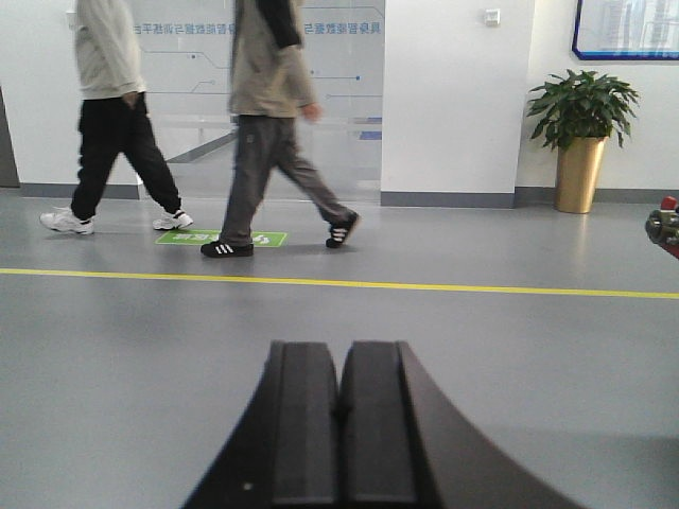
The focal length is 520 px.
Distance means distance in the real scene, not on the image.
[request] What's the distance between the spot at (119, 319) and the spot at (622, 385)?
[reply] ~1.9 meters.
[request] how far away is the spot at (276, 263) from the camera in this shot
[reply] ~2.7 meters.
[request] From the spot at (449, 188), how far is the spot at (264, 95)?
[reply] ~1.7 meters.
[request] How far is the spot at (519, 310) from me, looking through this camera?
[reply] ~2.2 meters.
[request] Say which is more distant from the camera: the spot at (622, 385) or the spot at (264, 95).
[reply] The spot at (264, 95).
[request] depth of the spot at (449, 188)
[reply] ~3.7 meters.
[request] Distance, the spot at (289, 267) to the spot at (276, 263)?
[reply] ~0.1 meters.
